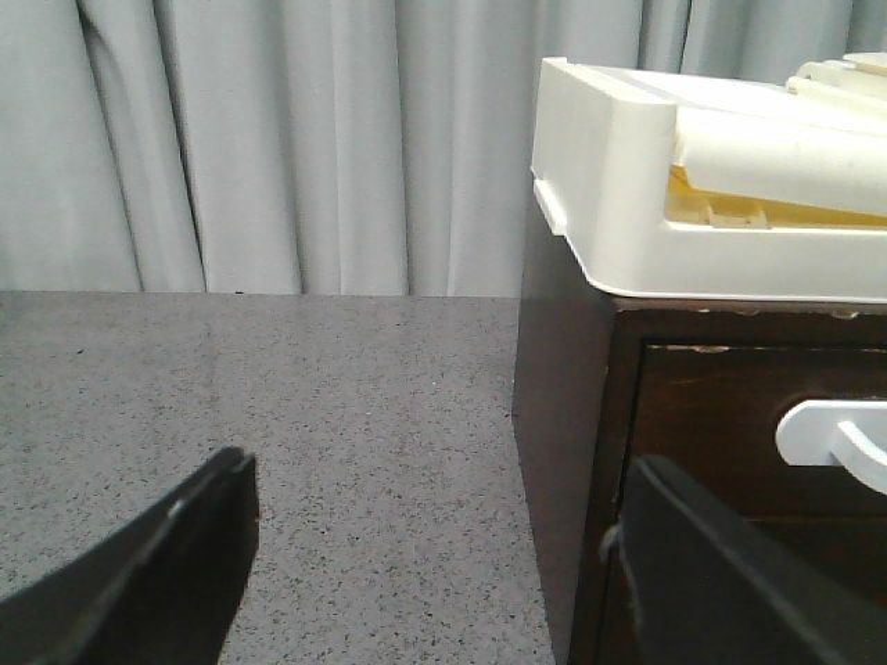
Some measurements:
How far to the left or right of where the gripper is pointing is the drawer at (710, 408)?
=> 105 millimeters to the right, roughly.
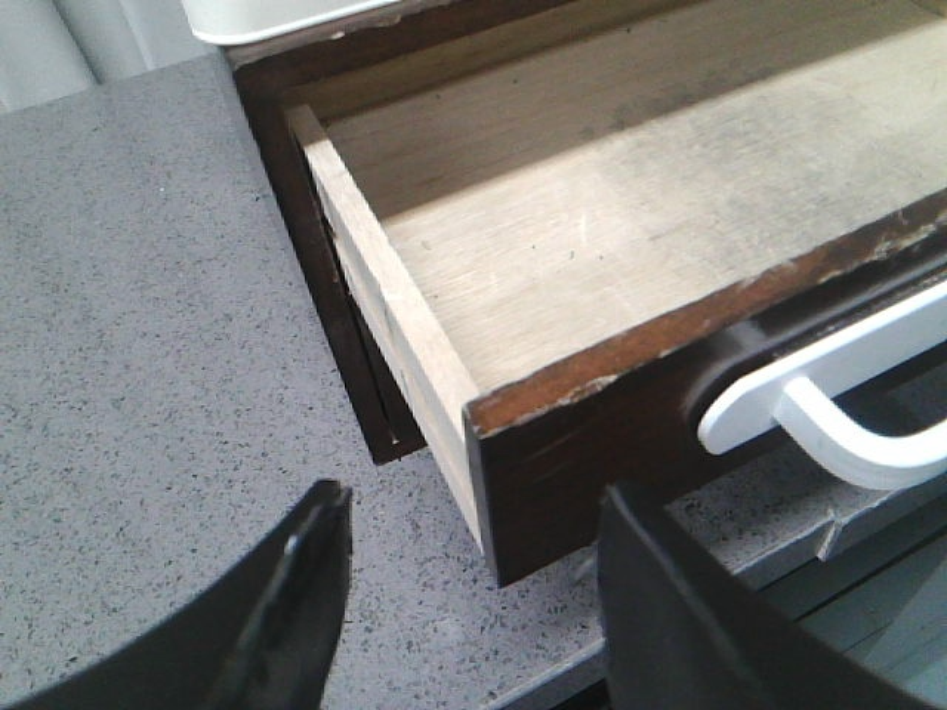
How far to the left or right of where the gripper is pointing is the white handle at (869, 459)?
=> 87 millimeters to the right, roughly.
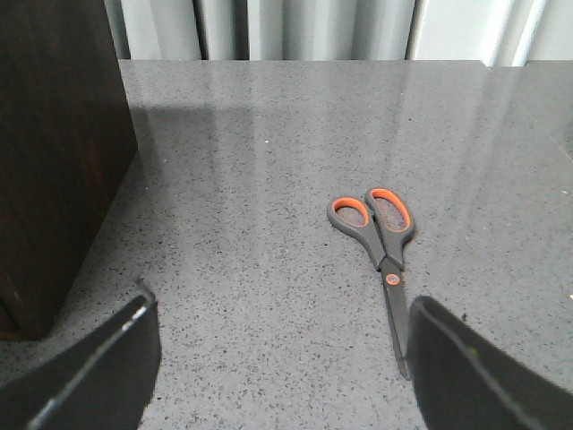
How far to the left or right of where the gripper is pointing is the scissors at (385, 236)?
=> 87 millimeters to the right, roughly.
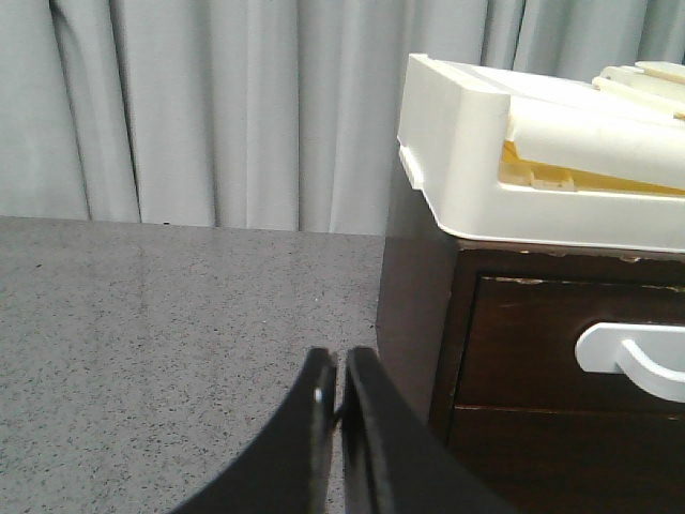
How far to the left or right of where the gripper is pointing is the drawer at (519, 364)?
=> 95 millimeters to the right, roughly.
